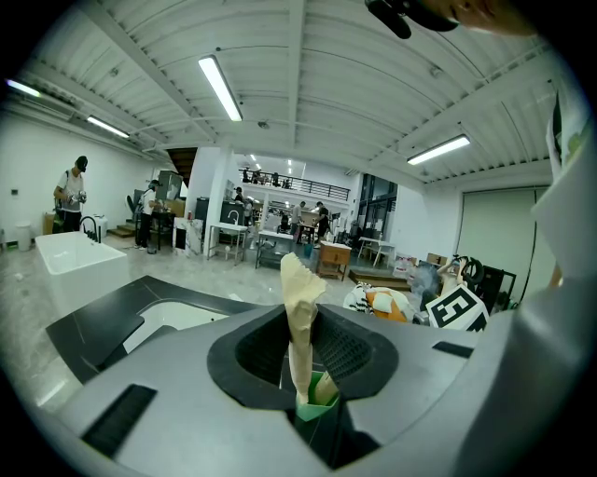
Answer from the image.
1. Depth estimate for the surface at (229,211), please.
It's 10.5 feet away.
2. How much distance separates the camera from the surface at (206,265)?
Somewhere near 8.6 feet.
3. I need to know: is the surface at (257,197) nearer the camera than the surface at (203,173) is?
no
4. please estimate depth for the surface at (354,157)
It's roughly 10.5 feet from the lens.
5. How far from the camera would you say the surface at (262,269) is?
About 9.8 feet.
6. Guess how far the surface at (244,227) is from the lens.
That's 10.0 feet.
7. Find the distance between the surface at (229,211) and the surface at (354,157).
My estimate is 11.2 feet.
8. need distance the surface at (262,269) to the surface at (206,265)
3.9 feet or so.
